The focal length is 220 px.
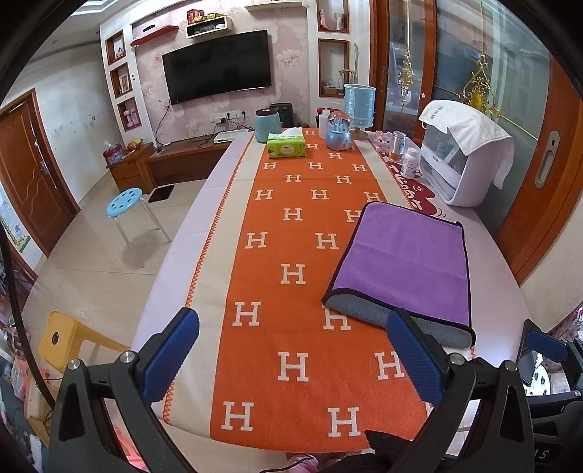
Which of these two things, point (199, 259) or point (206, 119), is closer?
point (199, 259)

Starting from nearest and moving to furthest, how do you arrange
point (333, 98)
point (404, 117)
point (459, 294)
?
point (459, 294), point (404, 117), point (333, 98)

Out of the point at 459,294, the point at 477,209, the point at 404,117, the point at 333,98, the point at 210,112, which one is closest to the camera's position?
the point at 459,294

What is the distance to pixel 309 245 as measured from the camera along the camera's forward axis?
18.68 inches

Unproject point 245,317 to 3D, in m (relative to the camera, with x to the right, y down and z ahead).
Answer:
(-0.077, 0.122, 0.365)

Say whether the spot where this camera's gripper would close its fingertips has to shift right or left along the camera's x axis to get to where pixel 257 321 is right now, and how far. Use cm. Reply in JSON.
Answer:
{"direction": "left", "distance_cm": 5.4}

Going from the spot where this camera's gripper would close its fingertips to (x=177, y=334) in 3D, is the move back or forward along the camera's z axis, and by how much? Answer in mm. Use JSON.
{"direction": "back", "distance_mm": 43}

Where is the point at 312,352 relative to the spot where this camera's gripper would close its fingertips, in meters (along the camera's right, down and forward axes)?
(0.035, 0.129, 0.189)

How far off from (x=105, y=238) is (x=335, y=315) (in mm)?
2377

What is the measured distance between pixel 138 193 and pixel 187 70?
4.813 ft

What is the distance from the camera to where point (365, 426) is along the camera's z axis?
22.8cm

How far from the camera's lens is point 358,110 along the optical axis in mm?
784

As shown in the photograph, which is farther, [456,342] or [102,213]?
[102,213]

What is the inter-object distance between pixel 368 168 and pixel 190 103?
87.62 inches

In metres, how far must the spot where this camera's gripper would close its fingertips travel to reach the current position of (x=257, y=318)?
0.25

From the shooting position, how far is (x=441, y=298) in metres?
0.35

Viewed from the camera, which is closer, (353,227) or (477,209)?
(353,227)

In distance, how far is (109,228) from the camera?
1806 mm

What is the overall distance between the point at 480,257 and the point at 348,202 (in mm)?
394

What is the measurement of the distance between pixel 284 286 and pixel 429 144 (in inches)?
26.21

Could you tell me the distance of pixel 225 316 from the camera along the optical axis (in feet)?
1.20

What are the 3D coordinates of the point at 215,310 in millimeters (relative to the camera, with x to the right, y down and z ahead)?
(-133, 116, 374)

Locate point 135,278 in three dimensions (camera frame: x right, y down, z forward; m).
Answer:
(-1.157, 0.245, 1.376)

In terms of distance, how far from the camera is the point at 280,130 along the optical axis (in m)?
0.86

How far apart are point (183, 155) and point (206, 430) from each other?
233.8 centimetres

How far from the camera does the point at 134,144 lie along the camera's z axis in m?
1.90

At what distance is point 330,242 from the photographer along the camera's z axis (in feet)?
1.56
